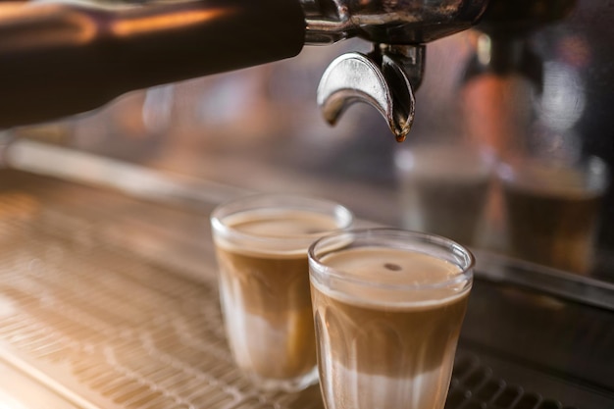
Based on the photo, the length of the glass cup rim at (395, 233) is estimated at 7.2 centimeters.
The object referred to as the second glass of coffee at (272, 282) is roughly 9.3 centimeters long.
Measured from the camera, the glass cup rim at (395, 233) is 46.7 centimeters away.
